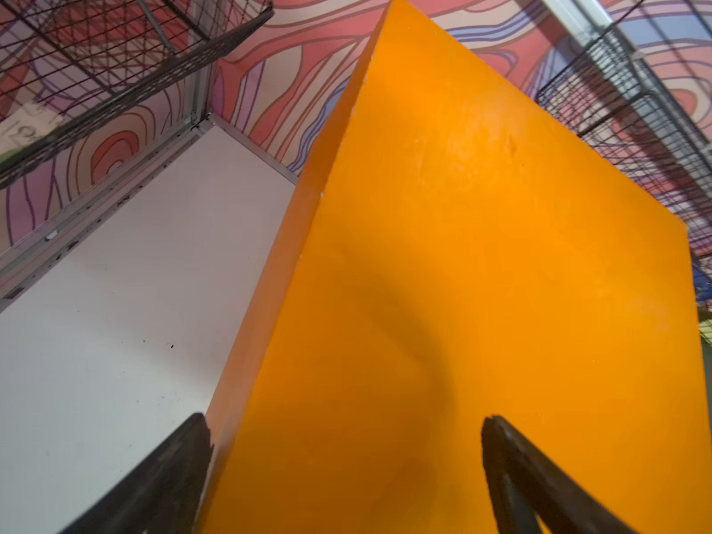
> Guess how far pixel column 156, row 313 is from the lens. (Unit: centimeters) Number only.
40.0
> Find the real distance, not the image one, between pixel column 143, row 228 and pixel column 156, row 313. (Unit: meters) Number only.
0.127
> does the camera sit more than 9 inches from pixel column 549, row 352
No
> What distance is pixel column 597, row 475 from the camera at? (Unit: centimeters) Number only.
13.1
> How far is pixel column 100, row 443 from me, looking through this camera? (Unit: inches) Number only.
12.8
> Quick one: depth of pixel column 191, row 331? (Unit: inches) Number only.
16.3
